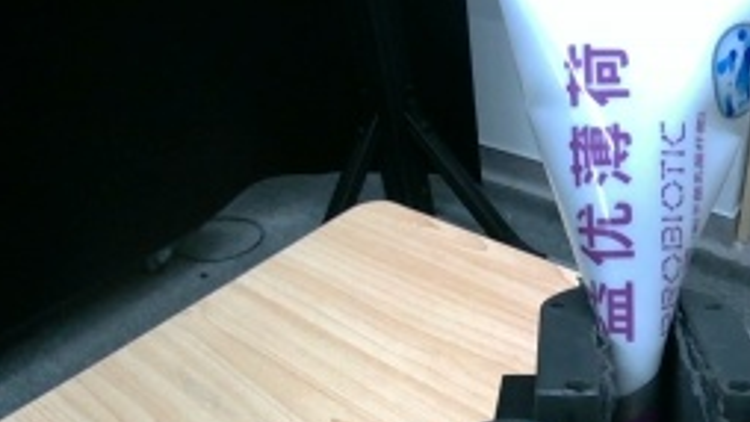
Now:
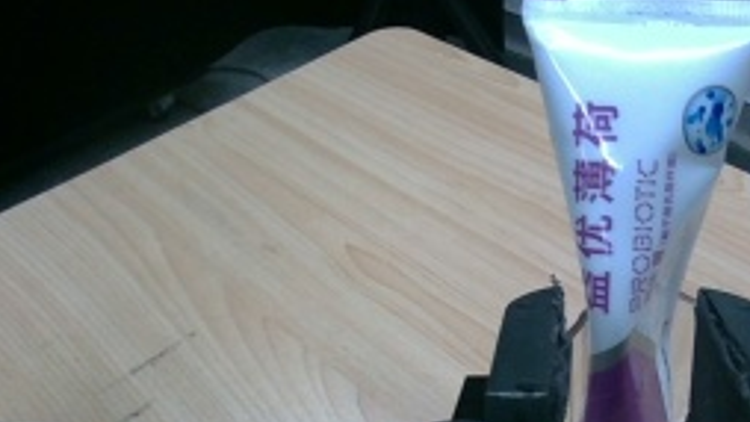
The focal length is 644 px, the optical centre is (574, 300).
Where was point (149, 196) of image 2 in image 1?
[149, 385]
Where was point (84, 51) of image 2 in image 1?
[88, 217]
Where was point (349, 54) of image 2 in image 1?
[332, 230]
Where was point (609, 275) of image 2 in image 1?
moved
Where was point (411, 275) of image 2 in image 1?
out of view
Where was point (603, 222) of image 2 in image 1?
moved
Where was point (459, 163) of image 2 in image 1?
[434, 330]
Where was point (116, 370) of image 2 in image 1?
out of view
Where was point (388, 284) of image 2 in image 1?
out of view
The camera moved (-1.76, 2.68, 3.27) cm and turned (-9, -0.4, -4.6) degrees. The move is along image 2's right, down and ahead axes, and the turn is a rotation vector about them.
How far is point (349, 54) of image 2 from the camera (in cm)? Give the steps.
Same point in image 1: (332, 230)
Lens distortion: small
Without the rotation = (332, 230) rotated by (9, 0.4, 4.6) degrees = (340, 106)
Shift in y = 106 - 54 = 52 px
Pixels from centre = 106 - 300 = -194 px
Depth = (focal length * move down - pixels from centre * move ahead) / shift = (644 * 2.68 - (-194) * 3.27) / 52 = (1725.92 - (-634.38)) / 52 = 2360.3 / 52 = 45.4 cm
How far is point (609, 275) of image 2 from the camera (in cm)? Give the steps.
Same point in image 1: it moved, so can't triangulate
Depth ~ 10.0 cm
